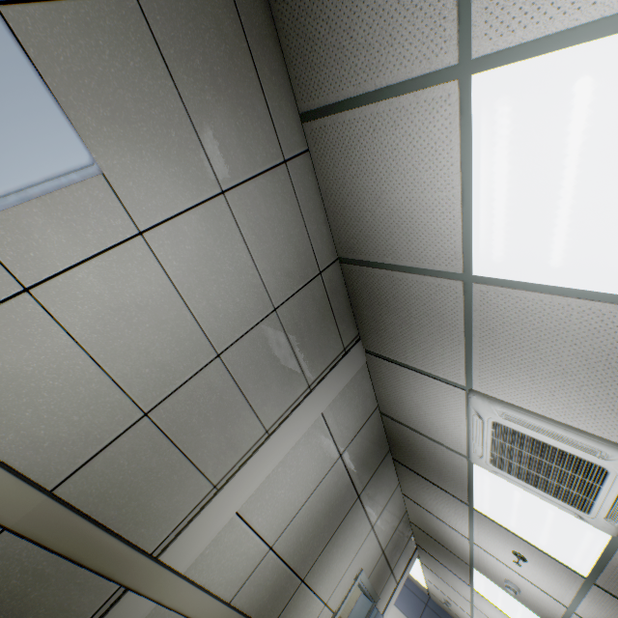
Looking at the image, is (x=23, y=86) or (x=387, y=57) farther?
(x=387, y=57)

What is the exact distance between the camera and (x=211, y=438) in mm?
1997

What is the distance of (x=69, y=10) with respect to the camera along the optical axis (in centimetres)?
113

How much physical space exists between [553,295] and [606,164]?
0.62 m

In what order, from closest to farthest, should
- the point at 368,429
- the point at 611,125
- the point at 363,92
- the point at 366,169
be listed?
the point at 611,125 → the point at 363,92 → the point at 366,169 → the point at 368,429

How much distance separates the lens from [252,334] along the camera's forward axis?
2041 mm

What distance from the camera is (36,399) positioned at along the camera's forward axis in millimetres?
1312

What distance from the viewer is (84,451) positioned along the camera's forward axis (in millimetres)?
1487

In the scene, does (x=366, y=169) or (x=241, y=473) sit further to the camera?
(x=241, y=473)

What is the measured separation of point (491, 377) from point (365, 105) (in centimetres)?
186

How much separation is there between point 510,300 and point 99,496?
2400mm

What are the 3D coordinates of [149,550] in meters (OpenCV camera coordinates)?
(-0.96, 1.45, 1.85)

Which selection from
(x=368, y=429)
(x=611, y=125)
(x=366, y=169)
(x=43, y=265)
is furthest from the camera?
(x=368, y=429)

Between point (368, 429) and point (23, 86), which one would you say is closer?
point (23, 86)

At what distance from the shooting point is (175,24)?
137 centimetres

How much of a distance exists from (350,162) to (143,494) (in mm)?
2270

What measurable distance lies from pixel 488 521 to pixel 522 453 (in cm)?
171

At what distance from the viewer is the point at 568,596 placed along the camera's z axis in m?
3.15

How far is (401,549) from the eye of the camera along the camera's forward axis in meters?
5.28

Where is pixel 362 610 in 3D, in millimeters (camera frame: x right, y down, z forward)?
(829, 4669, 4781)

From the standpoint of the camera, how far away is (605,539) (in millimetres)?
2291

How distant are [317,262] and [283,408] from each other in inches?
45.8

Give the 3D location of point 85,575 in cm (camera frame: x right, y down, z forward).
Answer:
(-117, 140, 162)
